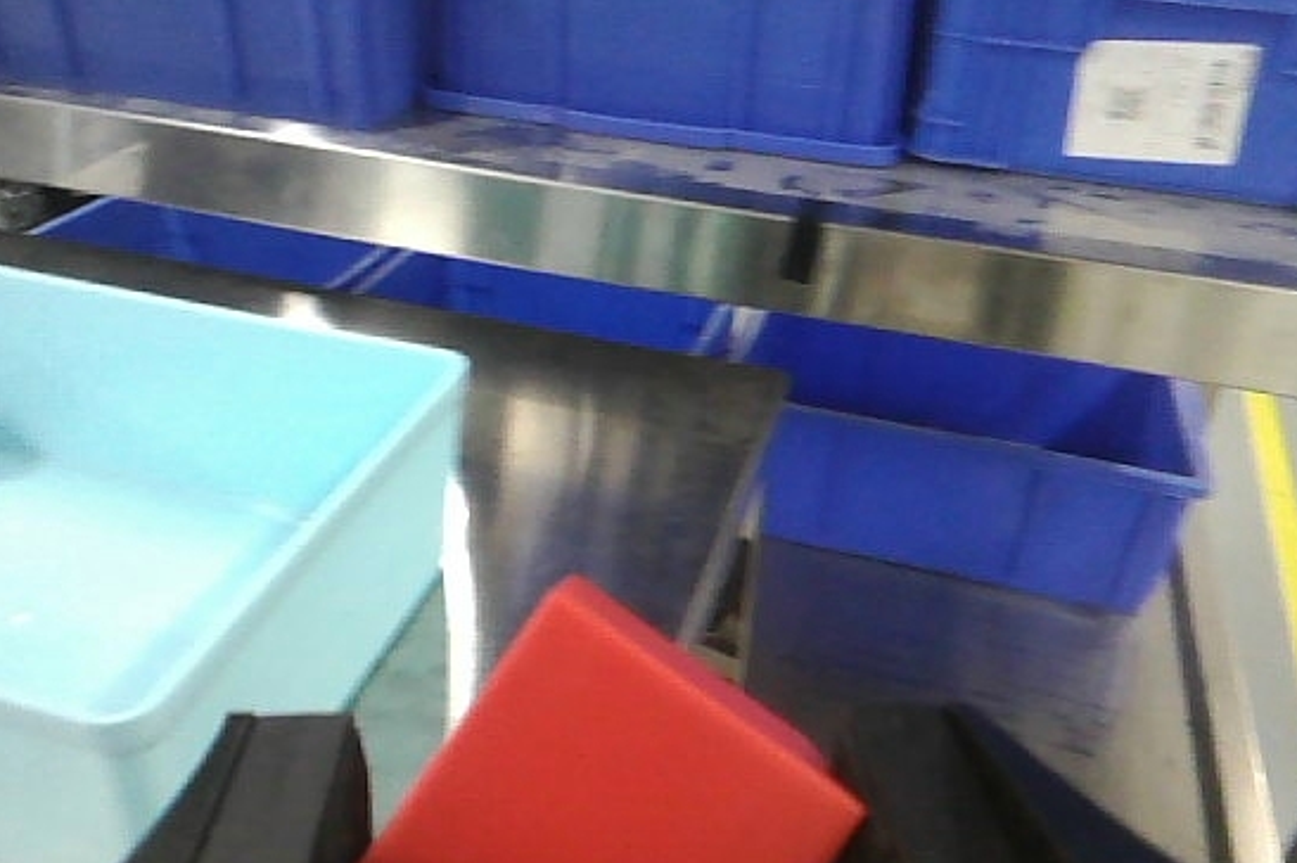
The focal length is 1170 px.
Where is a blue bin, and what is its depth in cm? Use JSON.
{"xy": [705, 43], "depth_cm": 79.3}
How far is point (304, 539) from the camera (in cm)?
38.7
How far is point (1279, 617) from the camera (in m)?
1.709
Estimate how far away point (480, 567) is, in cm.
53.9
